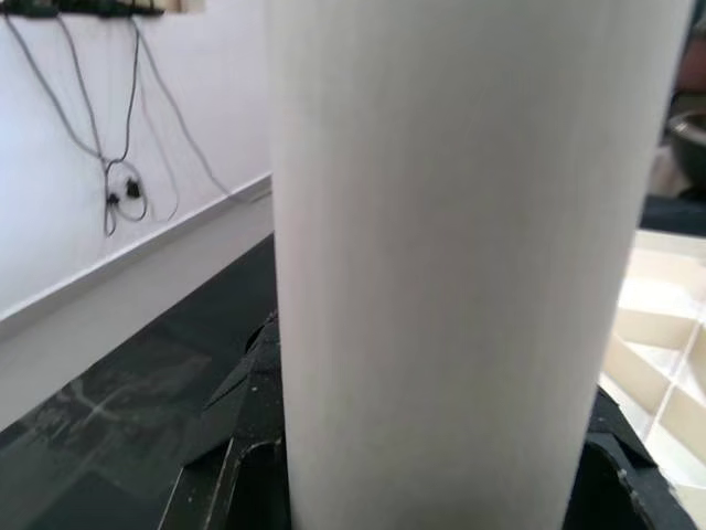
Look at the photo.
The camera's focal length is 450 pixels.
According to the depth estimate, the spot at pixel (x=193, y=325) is 376 millimetres from the camera.
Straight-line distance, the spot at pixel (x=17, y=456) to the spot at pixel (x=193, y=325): 143 millimetres.
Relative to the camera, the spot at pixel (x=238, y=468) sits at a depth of 57 millimetres.
